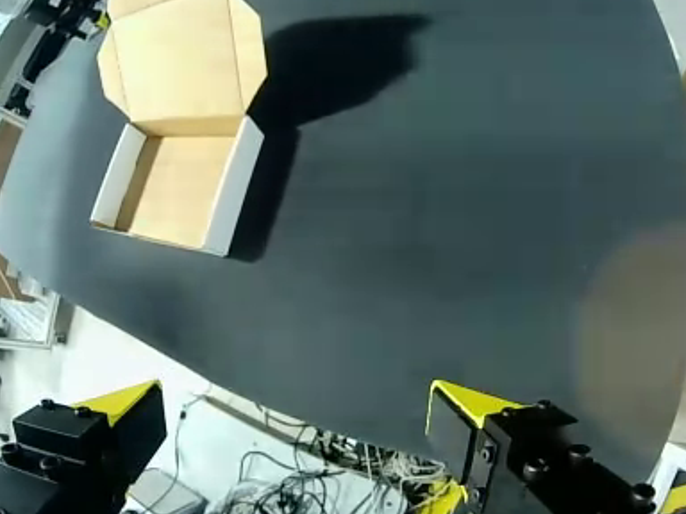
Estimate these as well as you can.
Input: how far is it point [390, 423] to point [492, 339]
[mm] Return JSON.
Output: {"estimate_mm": 112}
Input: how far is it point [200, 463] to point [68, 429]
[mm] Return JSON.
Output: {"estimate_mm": 1200}
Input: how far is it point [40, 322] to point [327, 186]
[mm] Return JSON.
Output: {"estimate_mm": 1752}
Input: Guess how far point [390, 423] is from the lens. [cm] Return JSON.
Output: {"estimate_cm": 30.3}
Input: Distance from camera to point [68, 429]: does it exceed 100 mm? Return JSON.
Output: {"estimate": false}
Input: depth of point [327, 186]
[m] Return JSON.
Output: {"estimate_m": 0.364}
